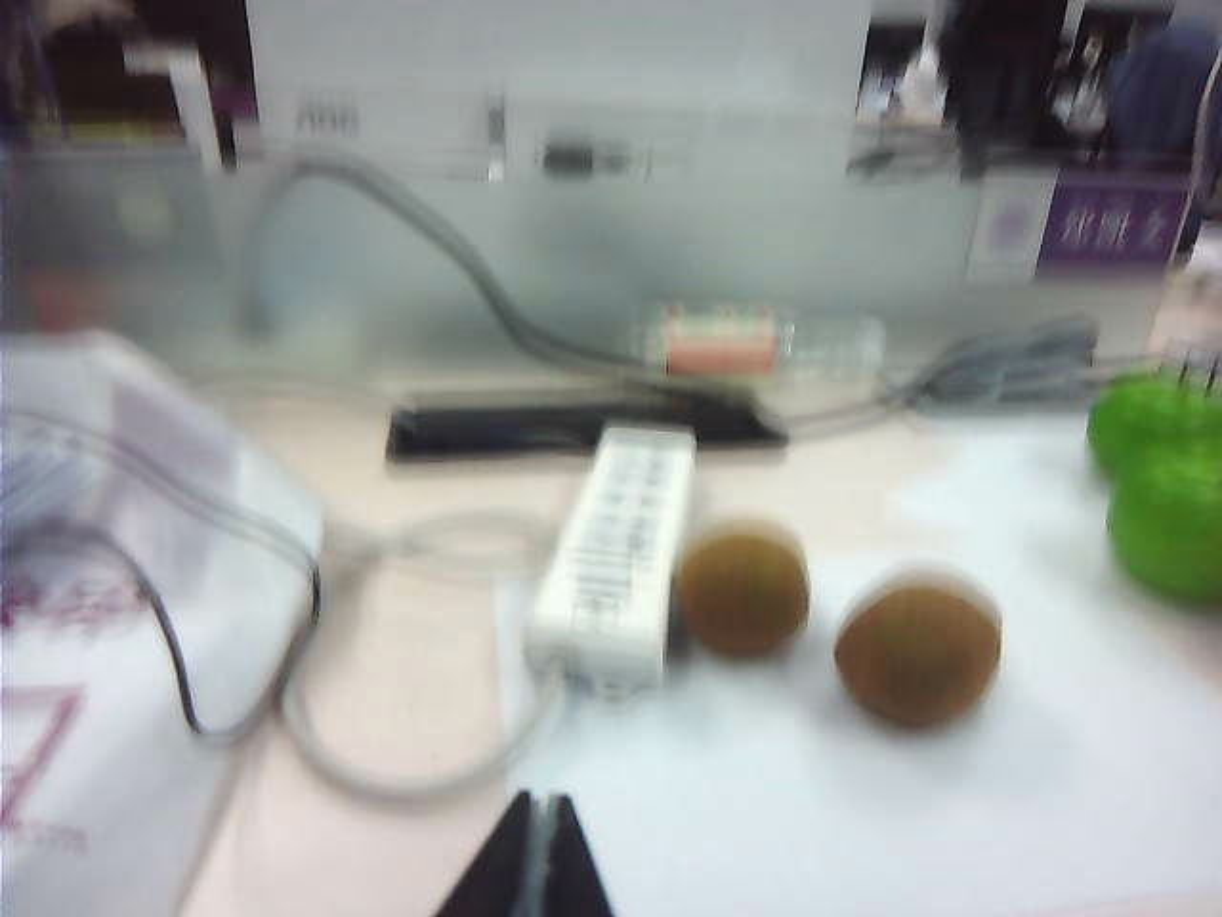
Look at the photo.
Prompt: Which direction, as seen by the camera, would carry the brown kiwi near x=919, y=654 toward the power strip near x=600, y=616 rather than away from it: left or right?
Response: left

Prompt: Suppose something hits the power strip on the side opposite the green apple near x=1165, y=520. Does the power strip move left or right in the image?
Response: right

Prompt: If you cropped inward from the left edge of this photo, which would be cut off first, the brown kiwi or the green apple?
Response: the brown kiwi

